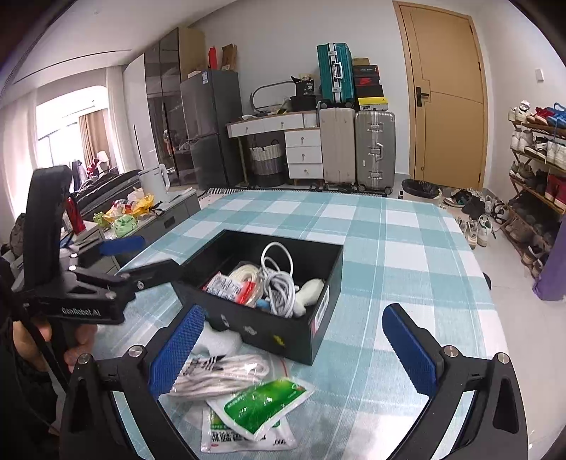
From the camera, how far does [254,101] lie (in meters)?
2.045

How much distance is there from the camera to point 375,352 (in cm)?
19.7

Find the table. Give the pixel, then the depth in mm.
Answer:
[406,248], 348 mm

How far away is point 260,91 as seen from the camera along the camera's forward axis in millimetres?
1954

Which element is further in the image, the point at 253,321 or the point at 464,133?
the point at 464,133

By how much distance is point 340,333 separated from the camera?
0.739 ft

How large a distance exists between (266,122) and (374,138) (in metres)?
0.994

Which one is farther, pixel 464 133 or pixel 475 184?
pixel 475 184

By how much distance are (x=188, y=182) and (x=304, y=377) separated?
3.105 metres

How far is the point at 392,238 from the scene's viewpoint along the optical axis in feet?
1.241

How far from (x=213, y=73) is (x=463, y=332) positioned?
2615 millimetres

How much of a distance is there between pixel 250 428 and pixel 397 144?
94.15 inches

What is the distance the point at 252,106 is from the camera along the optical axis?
2076mm

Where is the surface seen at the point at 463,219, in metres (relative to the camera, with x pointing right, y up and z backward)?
(1.274, 0.190, -1.249)

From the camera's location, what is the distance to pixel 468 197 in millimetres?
1383

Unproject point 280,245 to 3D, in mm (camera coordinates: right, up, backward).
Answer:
(-16, 0, -267)

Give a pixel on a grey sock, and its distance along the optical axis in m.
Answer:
(215, 340), 0.203 m

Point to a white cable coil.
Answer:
[279, 280]

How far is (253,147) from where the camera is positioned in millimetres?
2256

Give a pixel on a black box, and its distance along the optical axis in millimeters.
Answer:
(279, 336), 182 millimeters

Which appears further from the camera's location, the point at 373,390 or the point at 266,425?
the point at 373,390
